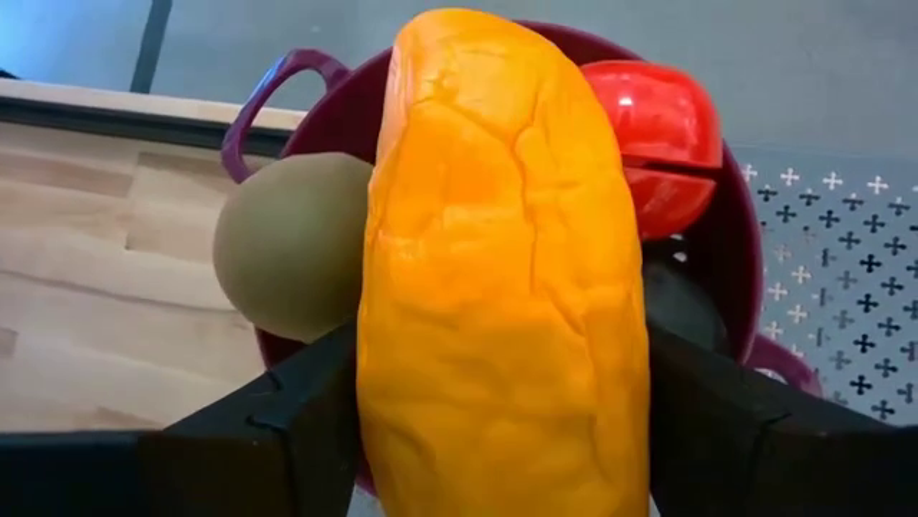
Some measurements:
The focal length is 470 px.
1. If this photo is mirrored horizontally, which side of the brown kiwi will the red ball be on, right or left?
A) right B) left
B
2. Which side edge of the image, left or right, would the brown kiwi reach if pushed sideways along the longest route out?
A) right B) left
A
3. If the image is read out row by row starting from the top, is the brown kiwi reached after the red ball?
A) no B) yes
B
